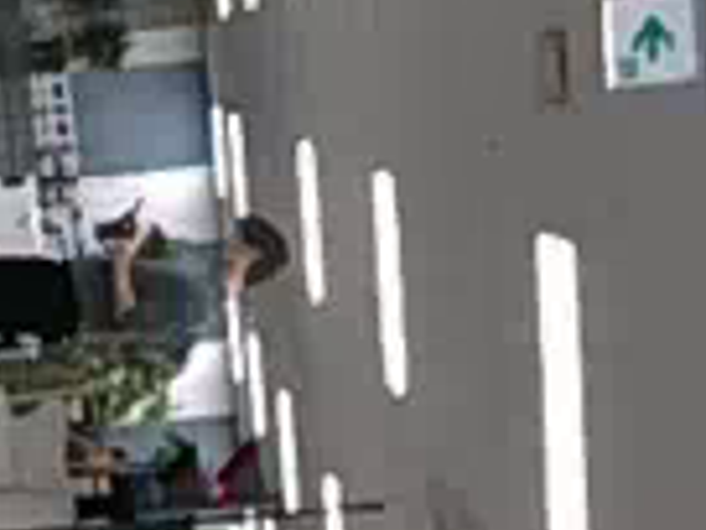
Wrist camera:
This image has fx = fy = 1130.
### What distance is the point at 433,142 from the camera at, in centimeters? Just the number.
564.9

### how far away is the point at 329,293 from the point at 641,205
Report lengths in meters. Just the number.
5.106

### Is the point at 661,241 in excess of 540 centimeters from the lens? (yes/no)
No.

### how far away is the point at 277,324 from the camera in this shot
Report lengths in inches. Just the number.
449.3

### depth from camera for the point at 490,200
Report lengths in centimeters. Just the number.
495.1

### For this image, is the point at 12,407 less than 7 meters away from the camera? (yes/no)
No.

